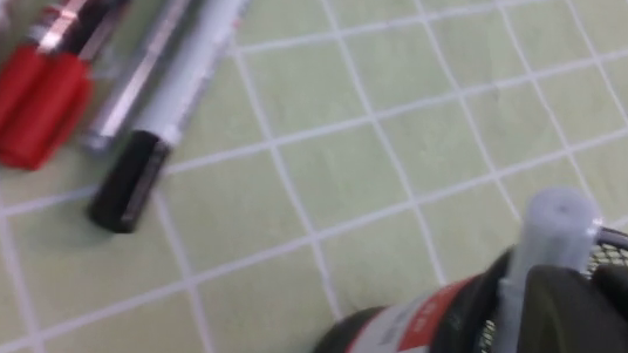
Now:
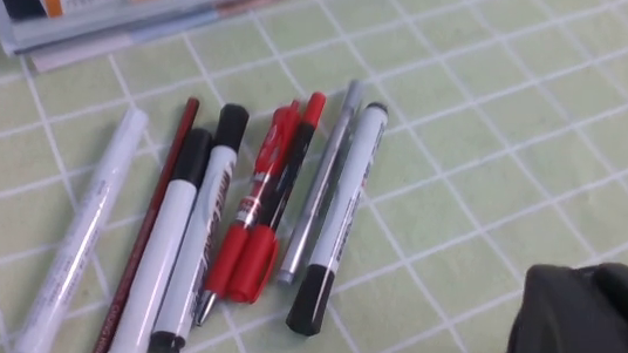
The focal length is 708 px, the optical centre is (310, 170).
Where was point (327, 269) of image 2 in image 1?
[160, 140]
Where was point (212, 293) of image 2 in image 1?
out of view
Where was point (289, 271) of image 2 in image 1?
[101, 134]
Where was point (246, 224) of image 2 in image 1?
[43, 48]
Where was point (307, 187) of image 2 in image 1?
[148, 8]
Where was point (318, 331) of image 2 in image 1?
[132, 228]
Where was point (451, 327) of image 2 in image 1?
[315, 243]
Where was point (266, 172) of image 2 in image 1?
out of view
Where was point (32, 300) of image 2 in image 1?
out of view
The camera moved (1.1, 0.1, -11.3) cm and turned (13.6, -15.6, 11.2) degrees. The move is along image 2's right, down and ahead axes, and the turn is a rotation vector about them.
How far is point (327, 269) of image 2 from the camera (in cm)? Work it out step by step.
In image 1: (160, 140)
Lens distortion: small
Corrected for the turn = (160, 140) rotated by (-13.6, 15.6, -11.2) degrees = (367, 320)
Parallax in y = 320 - 269 = 51 px
Pixels from centre = 320 - 170 = 150 px
Depth = (focal length · move down - pixels from centre · move ahead) / parallax = (708 · 0.1 - 150 · (-11.3)) / 51 = (70.8 - (-1695)) / 51 = 1765.8 / 51 = 34.6 cm
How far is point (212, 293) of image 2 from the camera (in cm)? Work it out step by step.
In image 1: out of view, so can't triangulate
Depth ≈ 33.6 cm
